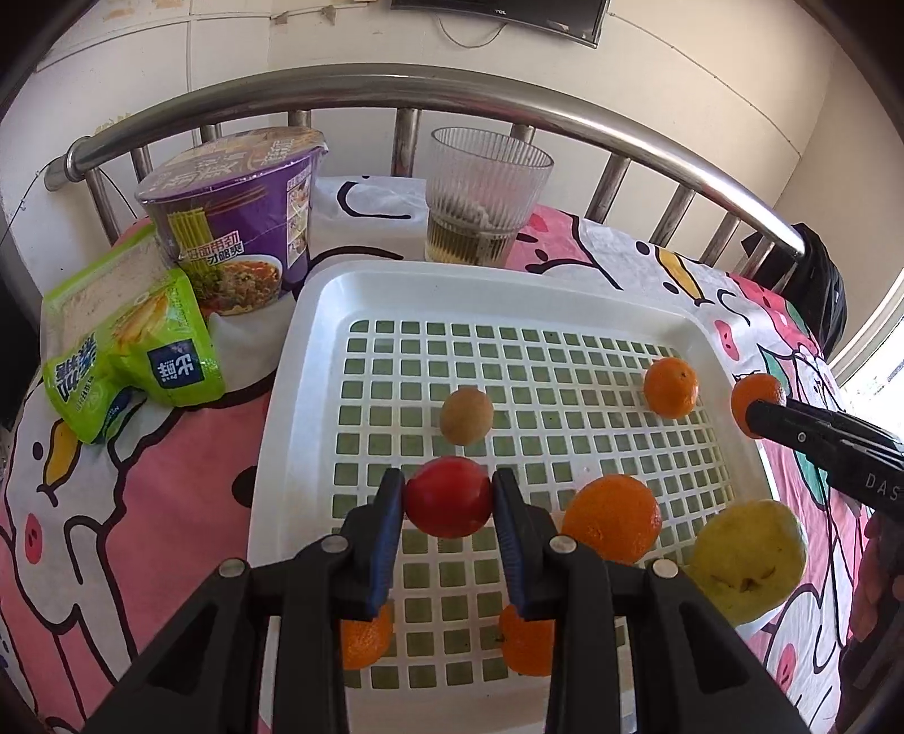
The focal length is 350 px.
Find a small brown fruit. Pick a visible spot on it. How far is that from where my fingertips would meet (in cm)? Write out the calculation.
Where the fingertips would meet: pixel (446, 479), depth: about 13.1 cm
Small brown fruit: pixel (466, 416), depth: about 15.9 cm
Ahead = object depth - fingertip depth = 15.9 - 13.1 = 2.8 cm
Right of the fingertips: about 0.9 cm
Down from the fingertips: about -2.2 cm
Total distance = sqrt(ahead^2 + right^2 + down^2) = sqrt(2.8^2 + 0.9^2 + (-2.2)^2) = 3.7 cm
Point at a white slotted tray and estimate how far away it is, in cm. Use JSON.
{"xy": [381, 340], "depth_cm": 20.3}
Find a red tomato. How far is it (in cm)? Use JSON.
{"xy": [447, 500], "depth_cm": 10.5}
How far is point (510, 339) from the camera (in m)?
0.22
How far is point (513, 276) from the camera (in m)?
0.22
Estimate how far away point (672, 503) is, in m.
0.17
